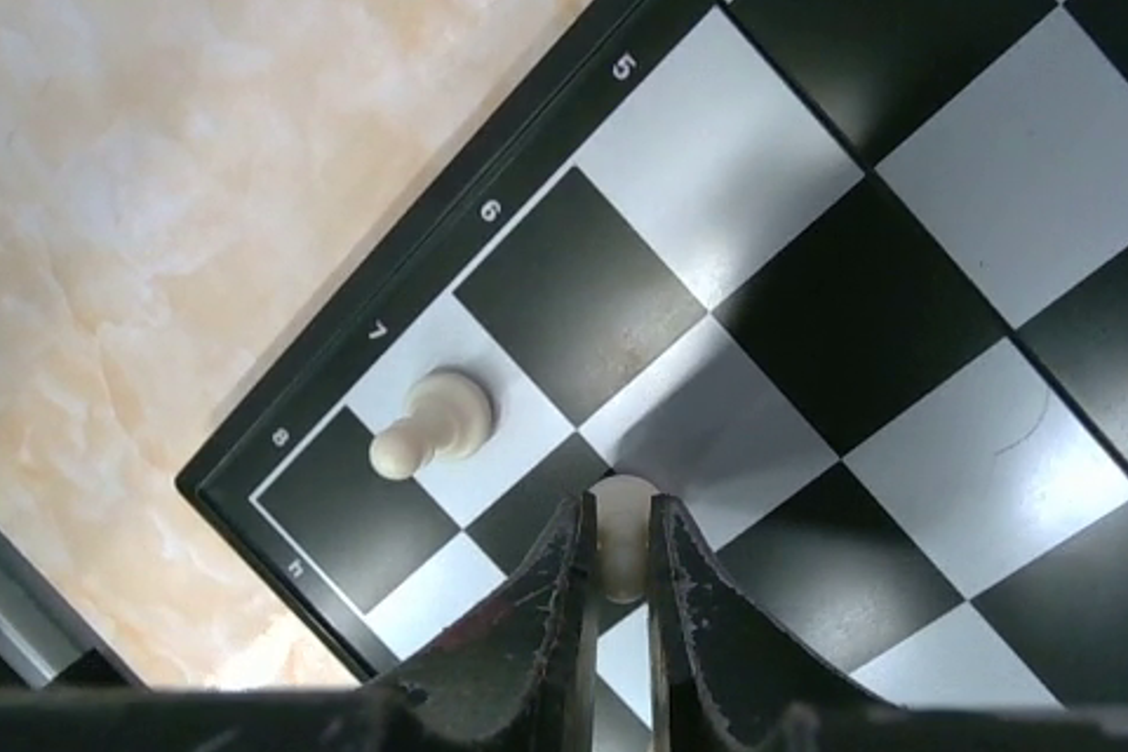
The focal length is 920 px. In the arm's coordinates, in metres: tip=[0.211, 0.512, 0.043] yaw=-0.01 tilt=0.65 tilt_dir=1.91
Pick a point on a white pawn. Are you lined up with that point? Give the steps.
White pawn: at (450, 412)
Spot straight below the gripper: (644, 491)
Offset right in the image ≈ -0.032 m
Offset up in the image ≈ 0.014 m
Image right, in the arm's axes = (cos(yaw), sin(yaw)) = (cos(-0.01), sin(-0.01)) = (1.000, -0.010)
Image up, in the arm's axes = (-sin(yaw), cos(yaw)) = (0.010, 1.000)
Move = offset right × image right + offset up × image up = -0.032 × (1.000, -0.010) + 0.014 × (0.010, 1.000) = (-0.032, 0.014) m
New position = tip + move = (0.211, 0.512) + (-0.032, 0.014) = (0.179, 0.526) m
Length of the move = √((-0.032)² + 0.014²) = 0.035 m
Lined up (within 0.02 m)? 0.035 ≥ 0.02, so no
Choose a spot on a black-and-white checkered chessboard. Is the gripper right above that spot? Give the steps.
Black-and-white checkered chessboard: at (941, 224)
Spot straight below the gripper: (644, 491)
Offset right in the image ≈ 0.045 m
Offset up in the image ≈ 0.047 m
Image right, in the arm's axes = (cos(yaw), sin(yaw)) = (cos(-0.01), sin(-0.01)) = (1.000, -0.010)
Image up, in the arm's axes = (-sin(yaw), cos(yaw)) = (0.010, 1.000)
Move = offset right × image right + offset up × image up = 0.045 × (1.000, -0.010) + 0.047 × (0.010, 1.000) = (0.045, 0.047) m
New position = tip + move = (0.211, 0.512) + (0.045, 0.047) = (0.256, 0.559) m
Length of the move = √(0.045² + 0.047²) = 0.065 m
Lined up (within 0.02 m)? 0.065 ≥ 0.02, so no
